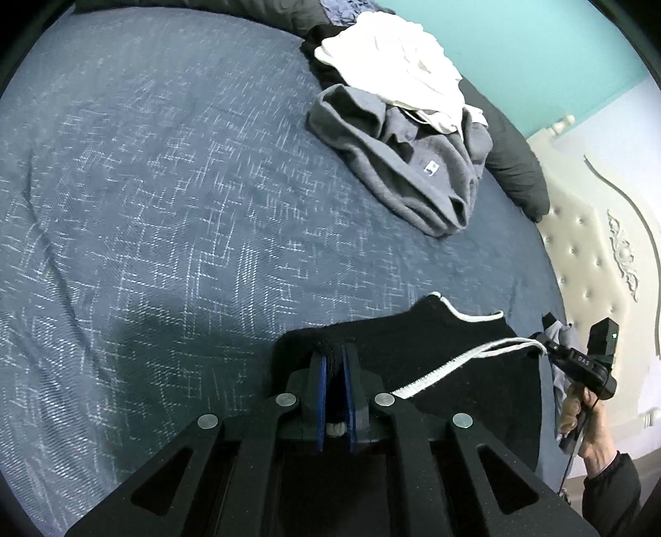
**State how much farther from the camera pixel <454, 228> is than pixel <377, 402>. Tell me briefly.**
Along the depth axis, pixel <454, 228> lies beyond pixel <377, 402> by 0.19m.

**Out of pixel <481, 235> and pixel <375, 354>, which one is the farther away? Tell me briefly.**
For pixel <481, 235> versus pixel <375, 354>, the deeper object is pixel <481, 235>.

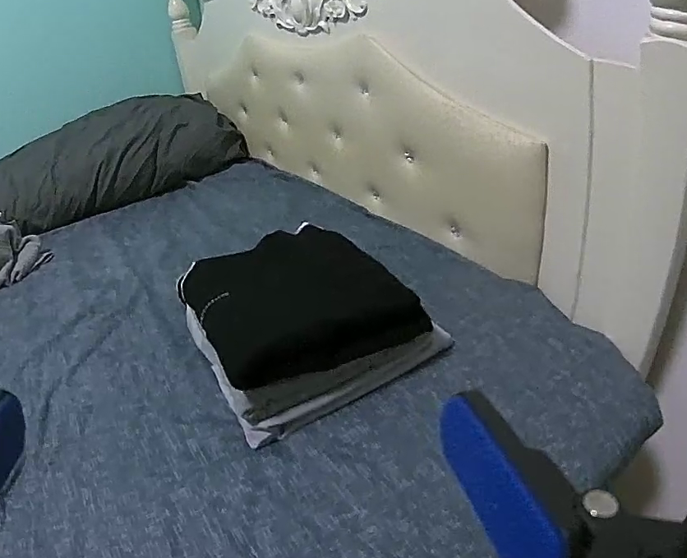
**State how much farther from the camera pixel <137, 174> is than pixel <399, 28>. Tell me briefly.**
Along the depth axis, pixel <137, 174> lies beyond pixel <399, 28> by 0.43m.

**Out of pixel <458, 182> and pixel <150, 61>, which one is the farther away? Tell me briefly.**
For pixel <458, 182> versus pixel <150, 61>, the deeper object is pixel <150, 61>.

